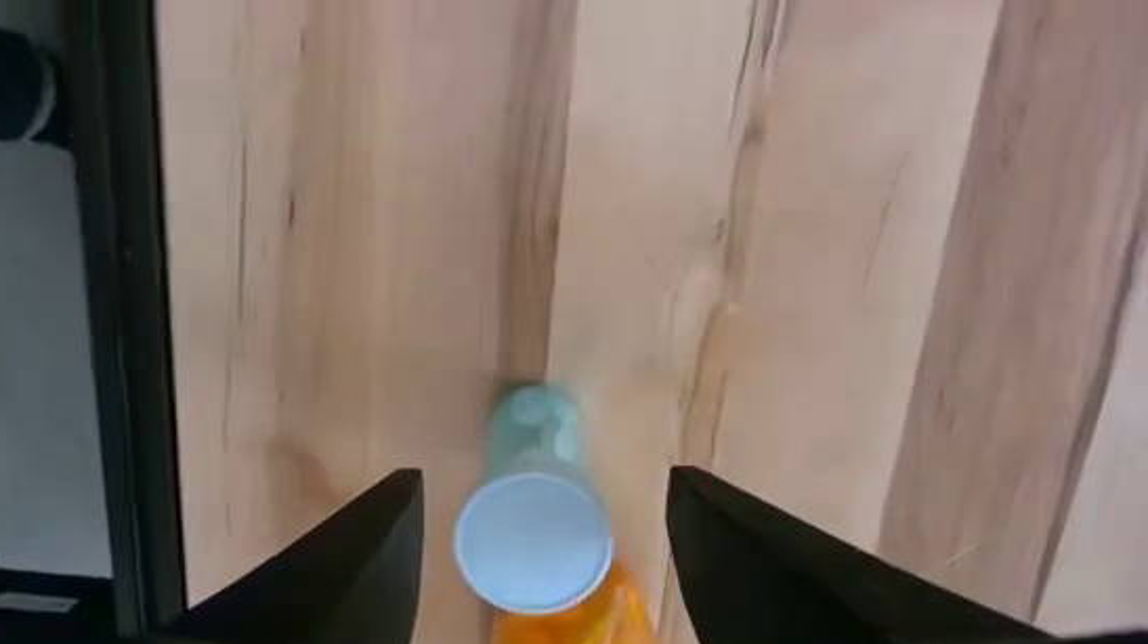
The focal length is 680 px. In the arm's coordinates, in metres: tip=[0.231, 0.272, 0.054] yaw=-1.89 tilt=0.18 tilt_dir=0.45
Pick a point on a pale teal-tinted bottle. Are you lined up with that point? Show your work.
Pale teal-tinted bottle: pixel (534, 426)
Where the gripper would land: (564, 400)
Error right in the image ≈ -0.008 m
Error up in the image ≈ -0.006 m
Image right, in the arm's axes = (cos(yaw), sin(yaw)) = (cos(-1.89), sin(-1.89)) = (-0.314, -0.949)
Image up, in the arm's axes = (-sin(yaw), cos(yaw)) = (0.949, -0.314)
Move = error right × image right + error up × image up = -0.008 × (-0.314, -0.949) + (-0.006) × (0.949, -0.314) = (-0.003, 0.009) m
Target = tip + move = (0.231, 0.272) + (-0.003, 0.009) = (0.228, 0.281) m
Distance to move = √((-0.003)² + 0.009²) = 0.009 m
Lined up (within 0.02 m)? 0.009 < 0.02, so yes
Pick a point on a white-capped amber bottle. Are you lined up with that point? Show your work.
White-capped amber bottle: pixel (540, 577)
Where the gripper would land: (564, 400)
Error right in the image ≈ -0.004 m
Error up in the image ≈ -0.024 m
Image right, in the arm's axes = (cos(yaw), sin(yaw)) = (cos(-1.89), sin(-1.89)) = (-0.314, -0.949)
Image up, in the arm's axes = (-sin(yaw), cos(yaw)) = (0.949, -0.314)
Move = error right × image right + error up × image up = -0.004 × (-0.314, -0.949) + (-0.024) × (0.949, -0.314) = (-0.022, 0.011) m
Target = tip + move = (0.231, 0.272) + (-0.022, 0.011) = (0.209, 0.283) m
Distance to move = √((-0.022)² + 0.011²) = 0.025 m
Lined up (within 0.02 m)? 0.025 ≥ 0.02, so no
